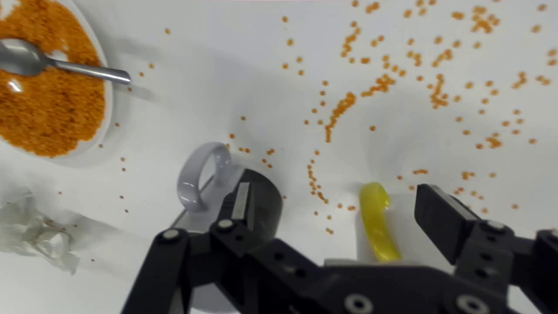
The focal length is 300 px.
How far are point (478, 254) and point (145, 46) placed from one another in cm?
27.5

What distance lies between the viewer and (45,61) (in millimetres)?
278

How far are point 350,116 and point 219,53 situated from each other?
12.3cm

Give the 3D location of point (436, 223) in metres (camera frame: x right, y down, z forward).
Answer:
(0.077, 0.032, 0.141)

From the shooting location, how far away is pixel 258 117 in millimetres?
270

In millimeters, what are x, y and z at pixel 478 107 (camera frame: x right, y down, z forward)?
(157, -38, 230)

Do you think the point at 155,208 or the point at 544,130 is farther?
the point at 155,208

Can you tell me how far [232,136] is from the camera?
28.3 cm

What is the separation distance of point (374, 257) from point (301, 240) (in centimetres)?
12.6

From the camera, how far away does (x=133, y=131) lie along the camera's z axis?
0.304m

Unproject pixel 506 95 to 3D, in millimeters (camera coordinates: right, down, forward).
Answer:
(173, -45, 222)

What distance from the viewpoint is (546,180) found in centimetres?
24.5

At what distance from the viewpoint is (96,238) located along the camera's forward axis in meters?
0.390

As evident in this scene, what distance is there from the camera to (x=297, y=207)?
30.5cm

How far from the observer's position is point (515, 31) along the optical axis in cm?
20.4

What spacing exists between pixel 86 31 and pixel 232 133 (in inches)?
5.87

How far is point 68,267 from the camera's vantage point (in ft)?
1.233

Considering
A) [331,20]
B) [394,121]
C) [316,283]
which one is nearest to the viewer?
[316,283]

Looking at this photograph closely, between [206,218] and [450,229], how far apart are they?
15.6 centimetres

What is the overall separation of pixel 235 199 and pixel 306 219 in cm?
18.3

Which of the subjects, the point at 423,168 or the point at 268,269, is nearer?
the point at 268,269

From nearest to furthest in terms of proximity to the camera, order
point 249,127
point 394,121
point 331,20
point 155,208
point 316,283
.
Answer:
point 316,283 → point 331,20 → point 394,121 → point 249,127 → point 155,208

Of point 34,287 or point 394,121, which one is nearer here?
point 394,121
